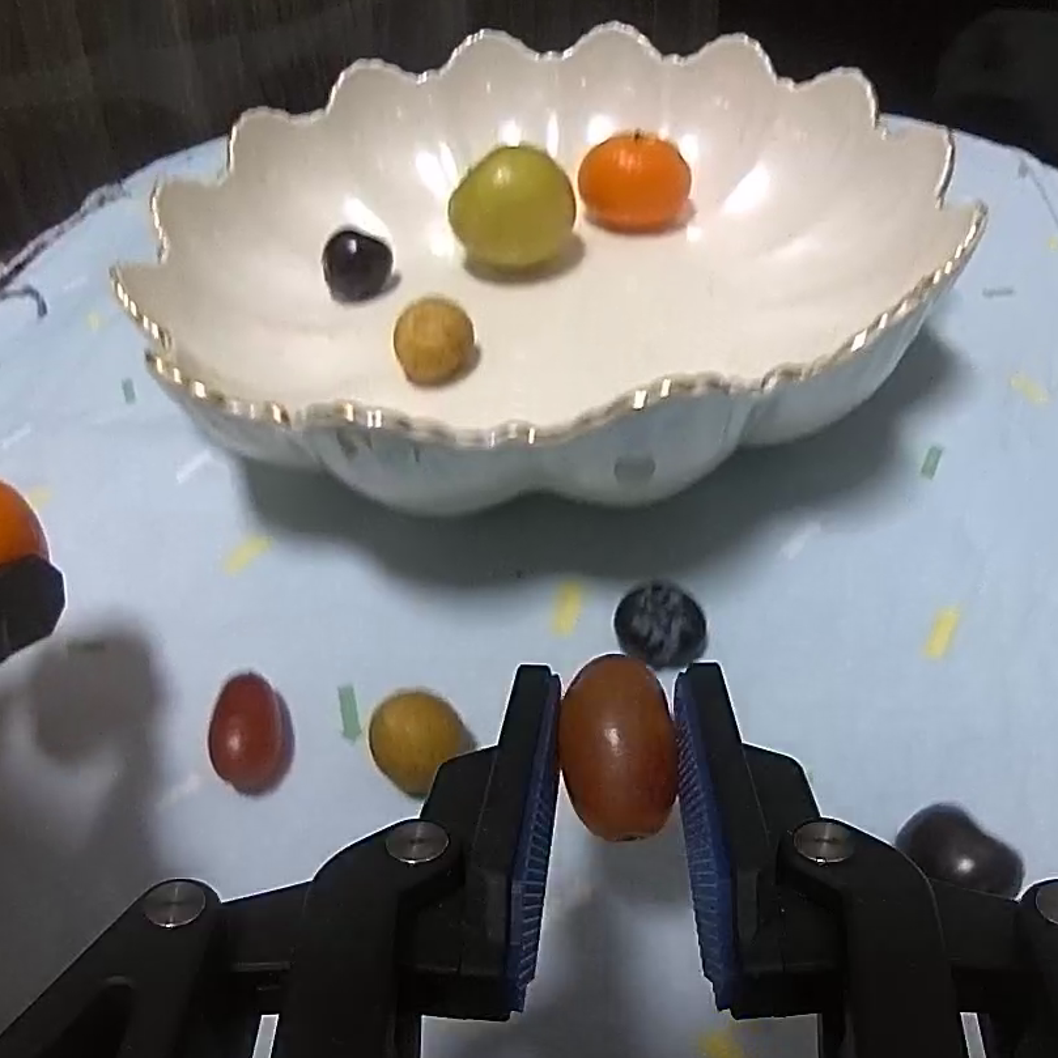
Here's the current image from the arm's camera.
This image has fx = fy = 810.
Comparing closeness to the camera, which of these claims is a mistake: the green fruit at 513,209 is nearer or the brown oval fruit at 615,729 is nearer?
The green fruit is nearer.
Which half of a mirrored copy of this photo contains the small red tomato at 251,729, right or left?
Right.
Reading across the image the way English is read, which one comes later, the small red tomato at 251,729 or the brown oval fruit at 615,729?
The brown oval fruit.
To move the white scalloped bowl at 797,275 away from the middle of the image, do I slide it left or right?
Right.
